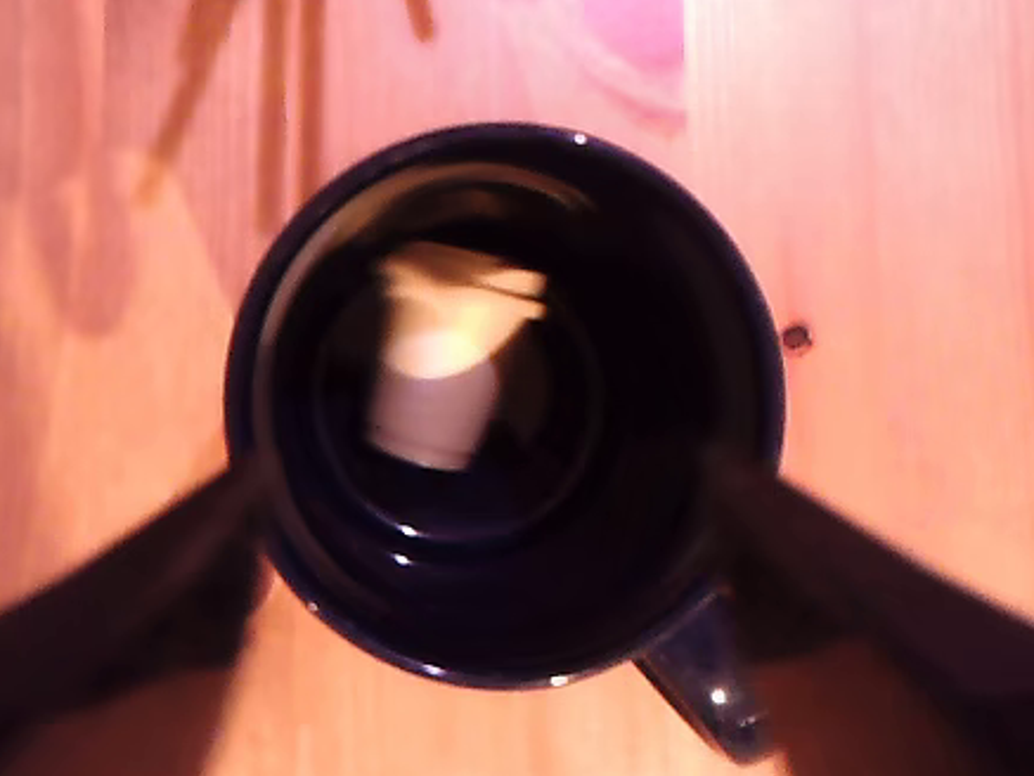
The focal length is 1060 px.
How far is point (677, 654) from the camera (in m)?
0.167
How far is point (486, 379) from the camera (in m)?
0.218
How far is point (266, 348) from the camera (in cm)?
15.8
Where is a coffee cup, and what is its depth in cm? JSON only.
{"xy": [505, 401], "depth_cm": 22.0}
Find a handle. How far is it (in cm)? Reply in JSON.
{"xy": [718, 696], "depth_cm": 16.7}
